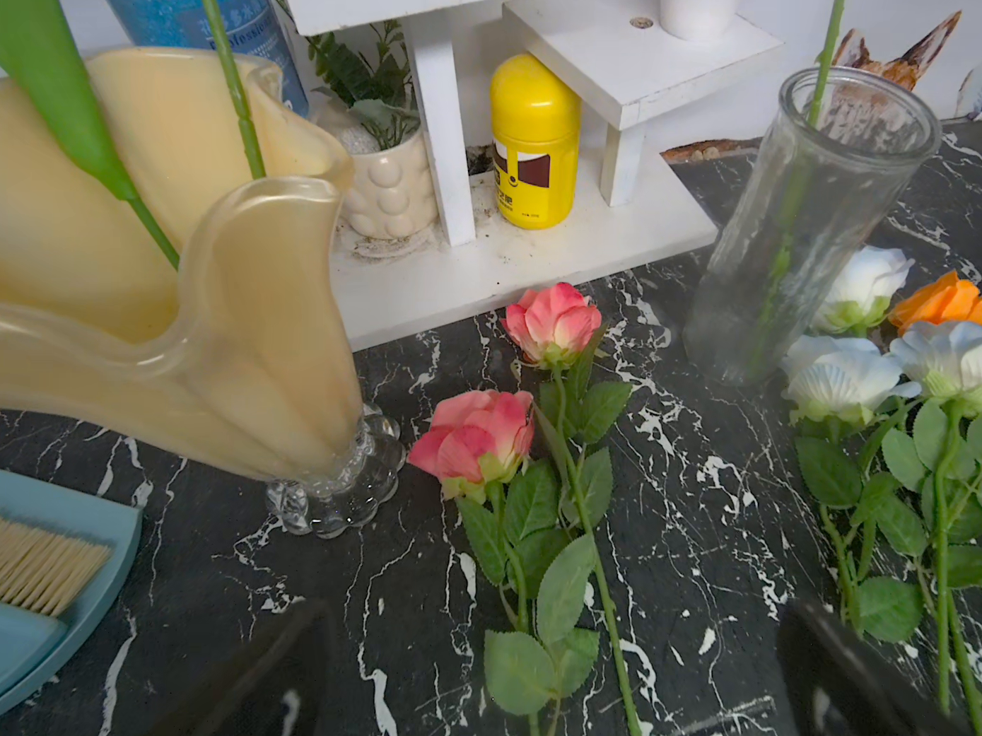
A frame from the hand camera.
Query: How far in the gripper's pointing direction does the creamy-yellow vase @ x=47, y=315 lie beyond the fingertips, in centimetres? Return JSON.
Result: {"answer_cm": 4.2}
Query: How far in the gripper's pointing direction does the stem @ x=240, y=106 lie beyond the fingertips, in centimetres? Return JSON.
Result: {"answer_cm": 12.8}
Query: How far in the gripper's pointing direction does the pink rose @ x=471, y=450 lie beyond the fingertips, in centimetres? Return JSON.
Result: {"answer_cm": 17.7}
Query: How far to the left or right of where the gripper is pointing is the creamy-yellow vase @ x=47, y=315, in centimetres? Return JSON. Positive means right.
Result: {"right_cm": -12.1}
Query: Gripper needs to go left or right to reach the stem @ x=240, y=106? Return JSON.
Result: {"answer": "left"}
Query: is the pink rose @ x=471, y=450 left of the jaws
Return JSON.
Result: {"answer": true}
